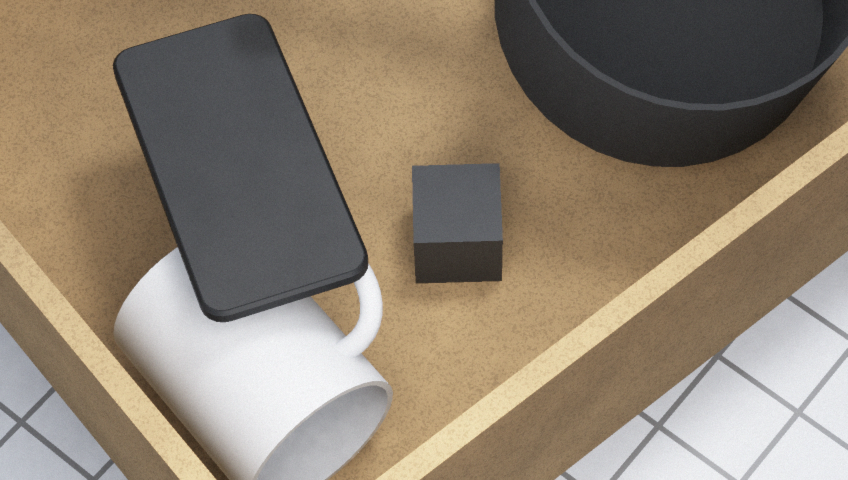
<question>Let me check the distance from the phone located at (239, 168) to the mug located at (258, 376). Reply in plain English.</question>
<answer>The vector from the phone located at (239, 168) to the mug located at (258, 376) has a length of 3.8 inches.</answer>
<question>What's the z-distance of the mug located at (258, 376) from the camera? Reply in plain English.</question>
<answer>The estimated depth of the mug located at (258, 376) from the camera is 40.0 inches.</answer>
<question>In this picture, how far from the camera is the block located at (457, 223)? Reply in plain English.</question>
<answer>The block located at (457, 223) has a depth from the camera of 43.1 inches.</answer>
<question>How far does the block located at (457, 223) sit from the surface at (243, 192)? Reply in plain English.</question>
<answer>The surface at (243, 192) and the block located at (457, 223) sit about 4.4 inches from each other.</answer>
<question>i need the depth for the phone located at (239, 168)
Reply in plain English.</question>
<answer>The phone located at (239, 168) is at a depth of 41.2 inches.</answer>
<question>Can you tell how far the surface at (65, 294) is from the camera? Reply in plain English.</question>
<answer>From the lens, the surface at (65, 294) is about 44.4 inches away.</answer>
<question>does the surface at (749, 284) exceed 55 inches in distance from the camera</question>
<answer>no</answer>
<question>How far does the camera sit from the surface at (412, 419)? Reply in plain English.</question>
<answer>The range from the camera to the surface at (412, 419) is 43.0 inches.</answer>
